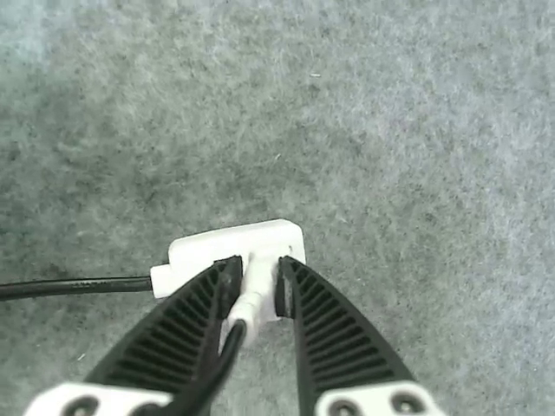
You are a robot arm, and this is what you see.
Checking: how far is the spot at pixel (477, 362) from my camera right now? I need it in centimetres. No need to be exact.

Roughly 20 centimetres from the viewpoint.

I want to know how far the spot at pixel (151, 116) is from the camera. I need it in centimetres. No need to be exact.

That's 16 centimetres.

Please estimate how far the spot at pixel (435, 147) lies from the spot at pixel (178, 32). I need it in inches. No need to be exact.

5 inches

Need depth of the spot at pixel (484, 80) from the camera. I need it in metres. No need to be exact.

It's roughly 0.19 metres from the lens.

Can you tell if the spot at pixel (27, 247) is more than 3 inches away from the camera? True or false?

true

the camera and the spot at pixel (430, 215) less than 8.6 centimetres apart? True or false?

false

